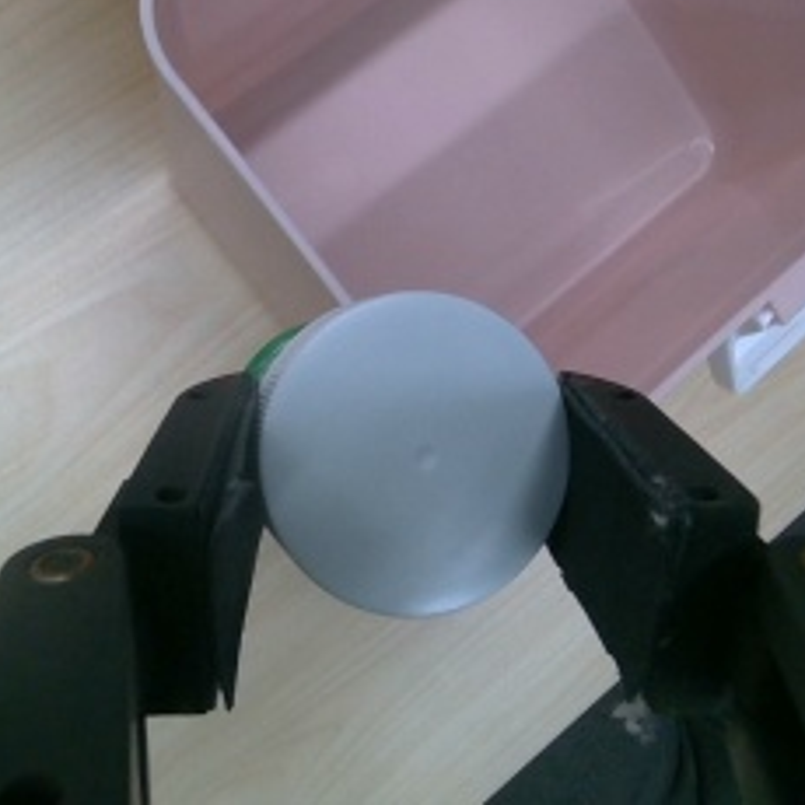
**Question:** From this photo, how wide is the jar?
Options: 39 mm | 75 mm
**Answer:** 39 mm

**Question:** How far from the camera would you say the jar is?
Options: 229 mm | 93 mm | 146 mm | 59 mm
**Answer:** 93 mm

